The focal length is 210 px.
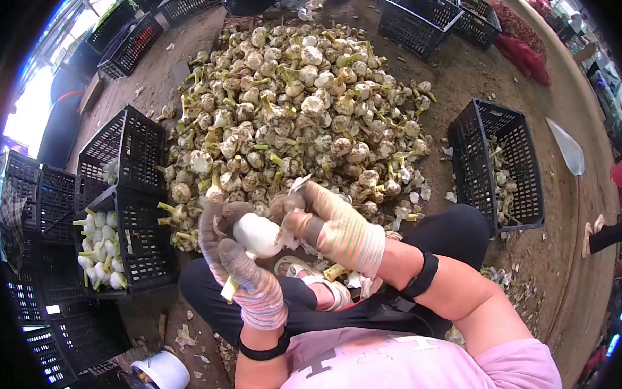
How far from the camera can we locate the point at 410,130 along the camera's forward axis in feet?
2.199

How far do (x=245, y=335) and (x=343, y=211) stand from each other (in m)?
0.209

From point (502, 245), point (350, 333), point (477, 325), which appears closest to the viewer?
point (477, 325)

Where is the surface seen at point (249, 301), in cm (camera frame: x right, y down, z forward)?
(-6.3, 10.7, 18.8)

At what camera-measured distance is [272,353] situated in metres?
0.223

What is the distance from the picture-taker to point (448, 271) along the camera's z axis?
0.205 metres

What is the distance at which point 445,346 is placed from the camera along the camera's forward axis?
0.172 metres

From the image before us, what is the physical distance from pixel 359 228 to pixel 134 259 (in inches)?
23.18

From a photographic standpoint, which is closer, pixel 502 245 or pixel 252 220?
pixel 252 220

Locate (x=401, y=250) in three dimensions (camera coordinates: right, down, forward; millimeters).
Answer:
(99, 61, 214)

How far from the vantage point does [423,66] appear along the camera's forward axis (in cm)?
75.9

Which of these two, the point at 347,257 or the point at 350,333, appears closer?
the point at 347,257

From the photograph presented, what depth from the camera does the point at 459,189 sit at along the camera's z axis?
654 millimetres

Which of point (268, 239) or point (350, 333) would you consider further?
point (350, 333)

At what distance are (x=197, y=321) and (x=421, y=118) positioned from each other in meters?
1.121

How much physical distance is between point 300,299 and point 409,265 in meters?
0.361

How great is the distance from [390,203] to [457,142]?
37.0 centimetres

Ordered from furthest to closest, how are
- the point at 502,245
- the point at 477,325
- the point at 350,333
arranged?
the point at 502,245 → the point at 350,333 → the point at 477,325

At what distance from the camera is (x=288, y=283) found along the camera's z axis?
535 millimetres

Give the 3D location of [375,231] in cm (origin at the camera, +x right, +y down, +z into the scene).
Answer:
(6.7, 3.8, 21.2)

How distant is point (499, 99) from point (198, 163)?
1371 millimetres

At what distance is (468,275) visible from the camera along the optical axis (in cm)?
20.0

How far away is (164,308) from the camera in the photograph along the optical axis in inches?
21.34
